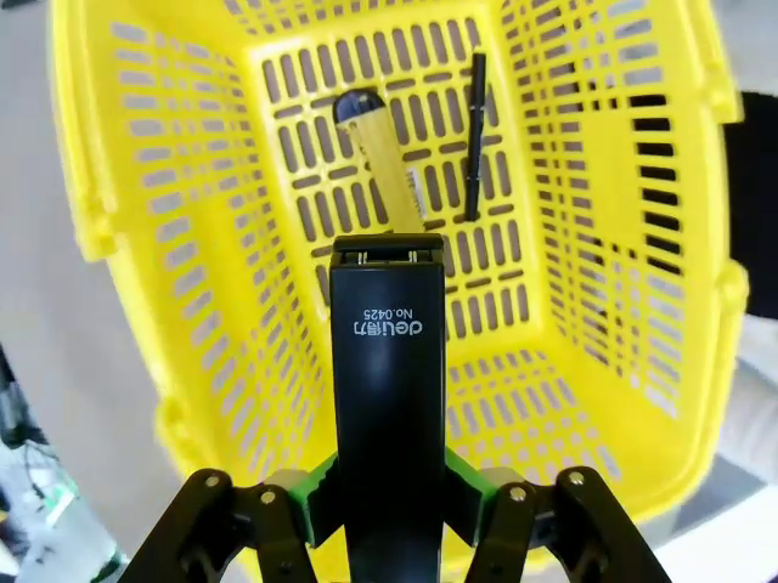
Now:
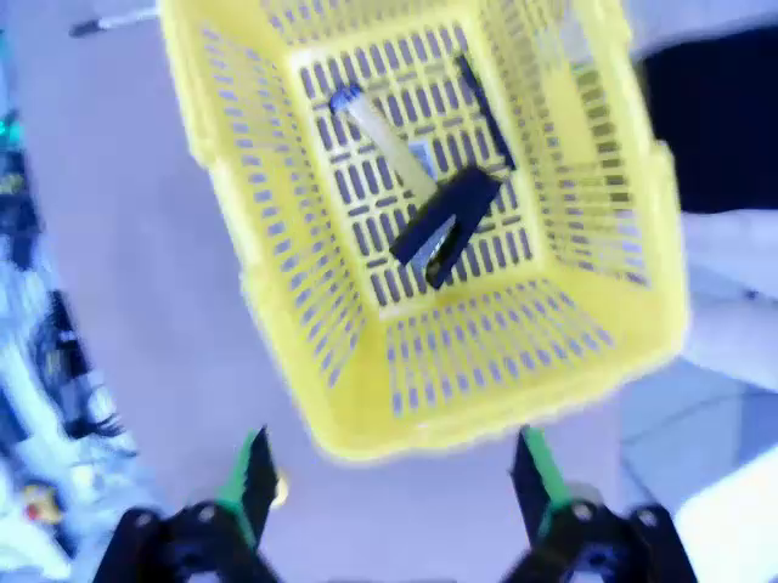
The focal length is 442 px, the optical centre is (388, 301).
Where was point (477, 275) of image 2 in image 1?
[461, 336]
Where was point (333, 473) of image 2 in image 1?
hidden
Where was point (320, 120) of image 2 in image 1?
[283, 132]
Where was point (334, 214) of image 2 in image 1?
[293, 253]
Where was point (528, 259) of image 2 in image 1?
[523, 321]
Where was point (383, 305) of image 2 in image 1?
hidden
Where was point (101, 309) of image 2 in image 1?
[28, 333]
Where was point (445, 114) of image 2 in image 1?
[445, 137]
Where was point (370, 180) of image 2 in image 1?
[342, 213]
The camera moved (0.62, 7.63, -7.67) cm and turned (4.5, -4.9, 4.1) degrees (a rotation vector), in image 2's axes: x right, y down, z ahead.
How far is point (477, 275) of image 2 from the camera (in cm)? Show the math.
Match in image 1: (461, 336)
Lens distortion: small
Corrected for the turn = (461, 336) rotated by (-4.5, 4.9, -4.1) degrees = (505, 365)
Disparity in y = 365 - 275 = 90 px
Pixels from centre = 365 - 301 = 64 px
Depth = (focal length * move down - pixels from centre * move ahead) / disparity = (442 * 7.63 - 64 * (-7.67)) / 90 = (3372.46 - (-490.88)) / 90 = 3863.34 / 90 = 42.9 cm
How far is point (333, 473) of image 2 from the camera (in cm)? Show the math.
Match in image 1: hidden, so can't triangulate
Estimated depth ~ 49.1 cm
